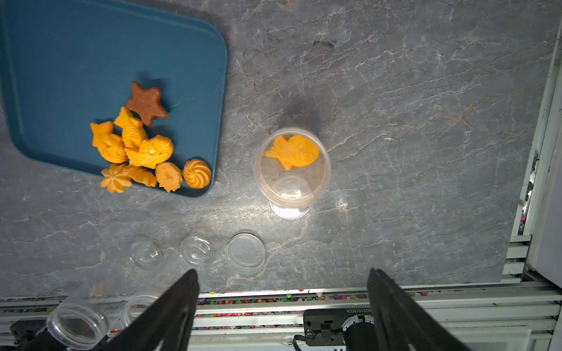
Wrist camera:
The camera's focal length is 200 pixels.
Operator: From the wrist cam's point of view, where is the blue tray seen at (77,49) relative to the gripper's aim, horizontally and vertically? No need to be exact.
Robot: 28 cm to the left, then 11 cm up
Operator: In the wrist view, how should the gripper be shifted to sit in line with the brown star? No need to be exact.
Robot: 19 cm to the left, then 5 cm up
Operator: Still short of the brown star after the jaws advance 40 cm straight ahead?
Robot: no
Operator: how far ahead along the gripper direction is the blue tray
No need to be exact.
Robot: 24 cm
